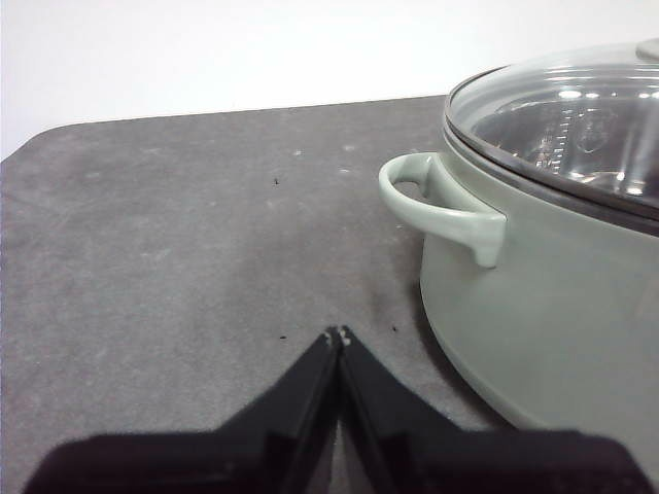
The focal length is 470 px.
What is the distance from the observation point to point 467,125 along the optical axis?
25.5 cm

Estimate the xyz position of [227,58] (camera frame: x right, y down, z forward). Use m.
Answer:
(-0.163, -0.281, 0.695)

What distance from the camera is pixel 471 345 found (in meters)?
0.236

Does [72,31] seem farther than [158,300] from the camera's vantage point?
Yes

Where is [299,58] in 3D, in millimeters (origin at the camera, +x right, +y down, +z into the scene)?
(-58, -287, 710)

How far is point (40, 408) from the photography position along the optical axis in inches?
10.44

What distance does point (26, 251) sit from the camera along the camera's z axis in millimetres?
406

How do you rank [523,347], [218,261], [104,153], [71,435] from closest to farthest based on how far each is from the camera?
[523,347] < [71,435] < [218,261] < [104,153]

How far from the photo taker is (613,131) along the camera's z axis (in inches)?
12.24

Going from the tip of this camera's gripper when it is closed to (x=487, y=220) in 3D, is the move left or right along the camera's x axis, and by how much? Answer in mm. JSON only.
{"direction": "right", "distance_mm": 62}

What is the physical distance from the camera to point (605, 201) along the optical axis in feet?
0.518

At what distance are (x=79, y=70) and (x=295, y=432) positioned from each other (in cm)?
75.7

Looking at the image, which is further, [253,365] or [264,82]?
[264,82]

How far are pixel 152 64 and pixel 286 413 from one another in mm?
719

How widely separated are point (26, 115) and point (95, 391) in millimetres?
600

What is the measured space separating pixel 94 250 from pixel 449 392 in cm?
31.6

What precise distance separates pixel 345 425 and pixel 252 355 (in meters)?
0.191

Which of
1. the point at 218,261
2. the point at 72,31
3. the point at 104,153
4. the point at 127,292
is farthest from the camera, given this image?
the point at 72,31

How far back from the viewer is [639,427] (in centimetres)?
18.0

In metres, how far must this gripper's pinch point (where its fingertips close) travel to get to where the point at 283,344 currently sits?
0.174

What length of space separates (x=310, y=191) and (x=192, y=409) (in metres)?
0.271

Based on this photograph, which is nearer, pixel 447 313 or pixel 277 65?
pixel 447 313

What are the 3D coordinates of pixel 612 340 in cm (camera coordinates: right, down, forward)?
(10.0, 3.4, 17.1)

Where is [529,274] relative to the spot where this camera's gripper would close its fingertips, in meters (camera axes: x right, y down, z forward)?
(0.078, -0.016, 0.056)

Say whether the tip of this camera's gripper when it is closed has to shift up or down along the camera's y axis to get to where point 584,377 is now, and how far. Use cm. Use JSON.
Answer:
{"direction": "down", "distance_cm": 2.4}

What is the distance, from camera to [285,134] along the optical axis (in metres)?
0.633

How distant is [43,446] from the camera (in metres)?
0.245
